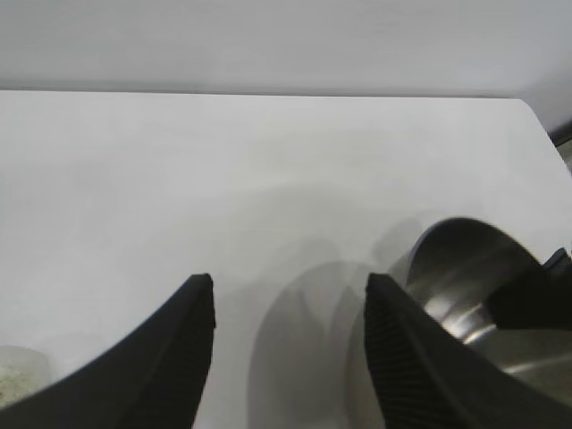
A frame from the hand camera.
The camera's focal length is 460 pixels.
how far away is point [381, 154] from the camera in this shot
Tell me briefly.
0.507 metres or so.
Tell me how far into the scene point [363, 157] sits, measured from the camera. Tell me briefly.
It's roughly 0.493 metres from the lens.
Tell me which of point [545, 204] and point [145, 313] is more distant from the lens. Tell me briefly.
Point [545, 204] is the farther one.
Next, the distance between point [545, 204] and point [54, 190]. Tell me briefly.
It's about 0.571 metres.
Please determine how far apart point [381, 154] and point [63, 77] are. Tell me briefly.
It's about 0.314 metres.
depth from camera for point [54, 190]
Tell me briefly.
Approximately 0.319 metres.
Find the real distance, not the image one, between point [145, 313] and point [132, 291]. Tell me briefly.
My estimate is 0.017 metres.
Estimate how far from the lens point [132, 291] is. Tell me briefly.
0.315 metres.
